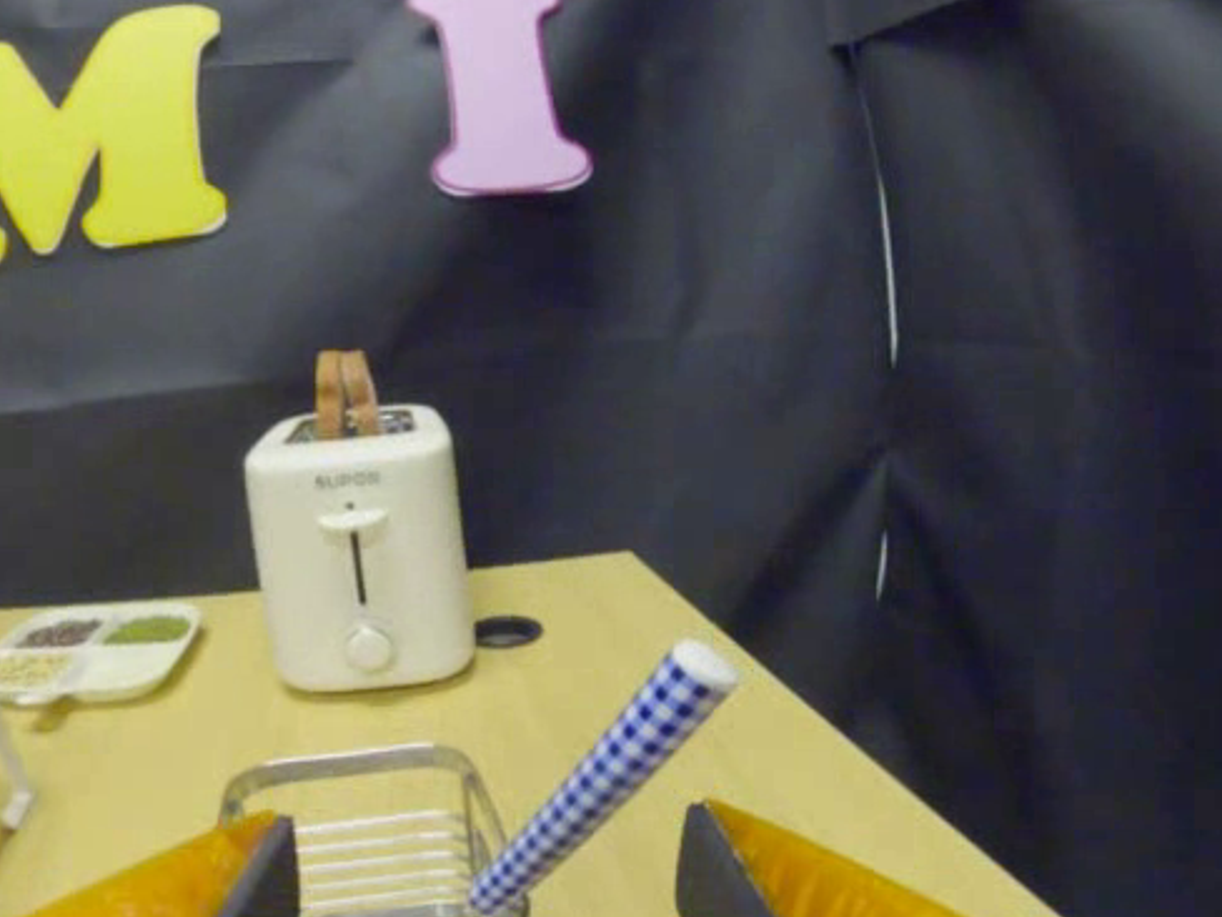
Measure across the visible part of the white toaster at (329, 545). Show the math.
True size ≈ 12.0 cm
Opposite edges: (252, 554), (464, 531)
Apparent size = √((464 − 252)² + (554 − 531)²) = 213 px
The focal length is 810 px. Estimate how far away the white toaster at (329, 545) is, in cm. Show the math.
Depth = focal length × true size / apparent size = 810 × 12.0 / 213 = 45.6 cm
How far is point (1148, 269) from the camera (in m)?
0.45
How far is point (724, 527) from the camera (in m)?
0.84
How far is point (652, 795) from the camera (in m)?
0.33
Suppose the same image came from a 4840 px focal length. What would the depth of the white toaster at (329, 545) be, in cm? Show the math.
Depth = focal length × true size / apparent size = 4840 × 12.0 / 213 = 272.7 cm
